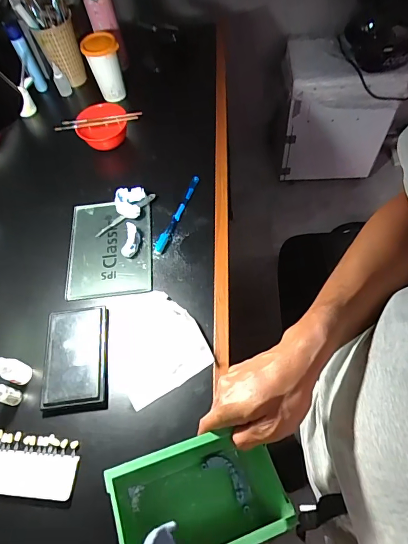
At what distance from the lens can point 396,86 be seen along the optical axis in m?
1.23

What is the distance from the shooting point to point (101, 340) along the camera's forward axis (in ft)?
1.93

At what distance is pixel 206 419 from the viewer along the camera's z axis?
0.38 metres

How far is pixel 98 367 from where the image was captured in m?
0.57

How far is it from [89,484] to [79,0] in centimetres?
96.6

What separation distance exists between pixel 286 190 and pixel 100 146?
1.07 m

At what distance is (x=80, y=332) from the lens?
0.59 m

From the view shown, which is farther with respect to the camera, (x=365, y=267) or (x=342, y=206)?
(x=342, y=206)

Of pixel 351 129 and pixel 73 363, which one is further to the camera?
pixel 351 129

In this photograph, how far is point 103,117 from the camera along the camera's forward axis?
30.78 inches

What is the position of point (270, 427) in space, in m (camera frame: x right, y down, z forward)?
(0.061, 0.142, 0.341)

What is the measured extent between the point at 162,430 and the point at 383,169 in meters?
1.58

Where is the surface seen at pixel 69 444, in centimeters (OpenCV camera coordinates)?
(-19.1, 24.6, 53.1)

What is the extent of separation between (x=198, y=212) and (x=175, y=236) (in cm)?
7.4

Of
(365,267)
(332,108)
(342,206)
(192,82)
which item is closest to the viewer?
(365,267)

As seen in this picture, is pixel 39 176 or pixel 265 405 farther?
pixel 39 176

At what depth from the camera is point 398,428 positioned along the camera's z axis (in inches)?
11.36

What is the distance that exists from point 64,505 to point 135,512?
15.7 cm

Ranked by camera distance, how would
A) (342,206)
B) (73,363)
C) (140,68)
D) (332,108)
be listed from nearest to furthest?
(73,363)
(140,68)
(332,108)
(342,206)

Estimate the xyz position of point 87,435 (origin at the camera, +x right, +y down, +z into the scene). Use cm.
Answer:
(-16.8, 23.6, 53.7)

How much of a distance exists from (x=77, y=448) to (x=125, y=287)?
0.25 meters

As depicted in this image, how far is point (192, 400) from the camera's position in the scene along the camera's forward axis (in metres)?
0.55

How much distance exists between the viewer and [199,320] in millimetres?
601
